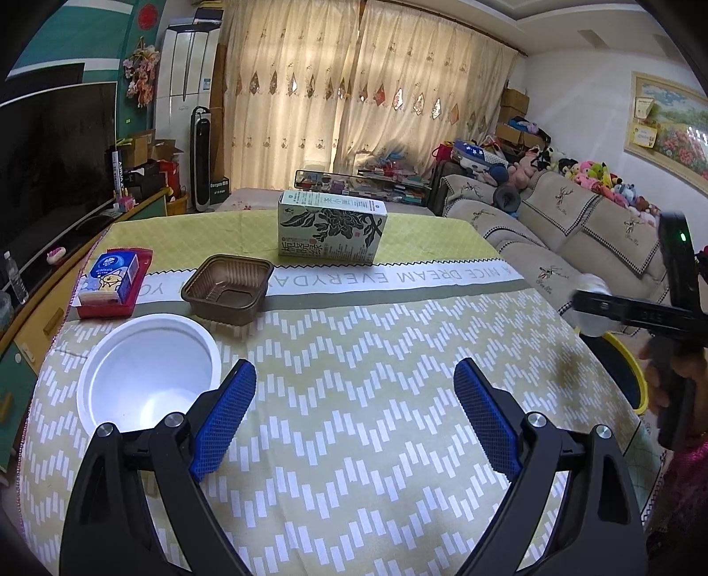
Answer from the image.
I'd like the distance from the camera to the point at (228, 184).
8.0 ft
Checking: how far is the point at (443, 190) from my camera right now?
7.1 ft
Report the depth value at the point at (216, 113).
6.3 ft
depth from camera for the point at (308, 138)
7.9 ft
